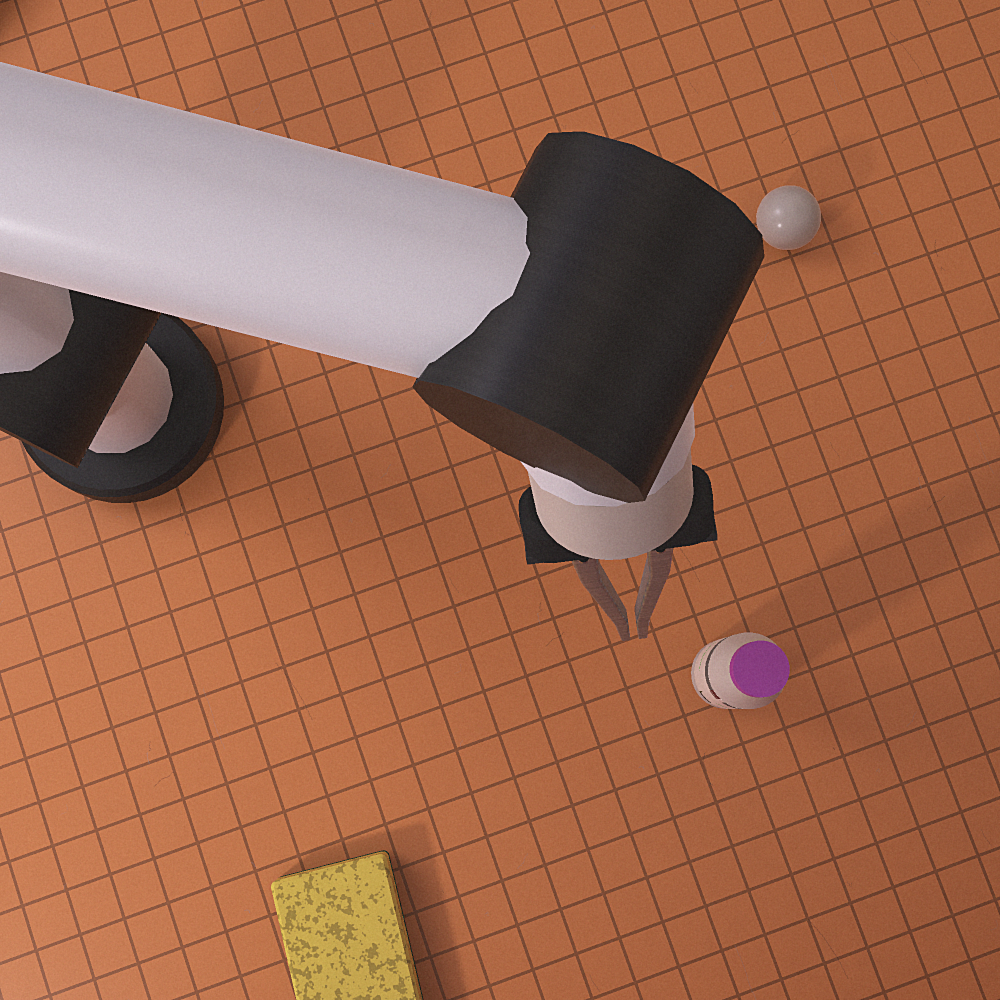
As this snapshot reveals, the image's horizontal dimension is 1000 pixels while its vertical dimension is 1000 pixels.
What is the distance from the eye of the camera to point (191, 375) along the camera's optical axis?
0.928 meters

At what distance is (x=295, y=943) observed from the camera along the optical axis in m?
0.891

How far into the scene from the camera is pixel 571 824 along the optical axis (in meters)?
0.928

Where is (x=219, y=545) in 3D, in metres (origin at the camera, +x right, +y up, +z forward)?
(-0.173, -0.028, 0.950)

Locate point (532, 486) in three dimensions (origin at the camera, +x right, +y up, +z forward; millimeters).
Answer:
(13, 6, 636)

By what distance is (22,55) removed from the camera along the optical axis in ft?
3.253

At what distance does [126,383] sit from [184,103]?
253 millimetres

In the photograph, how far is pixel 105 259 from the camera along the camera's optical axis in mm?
526

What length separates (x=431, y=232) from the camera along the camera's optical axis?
527 mm

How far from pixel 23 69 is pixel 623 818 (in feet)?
1.882

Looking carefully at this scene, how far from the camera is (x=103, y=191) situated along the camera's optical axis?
0.516 metres

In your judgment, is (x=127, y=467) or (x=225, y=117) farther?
(x=225, y=117)

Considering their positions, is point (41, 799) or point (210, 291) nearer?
point (210, 291)

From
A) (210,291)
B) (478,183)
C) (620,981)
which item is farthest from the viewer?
(478,183)

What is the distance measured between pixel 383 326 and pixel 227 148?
0.081 meters

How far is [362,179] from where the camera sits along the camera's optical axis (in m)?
0.532

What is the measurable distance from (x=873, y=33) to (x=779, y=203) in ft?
0.492
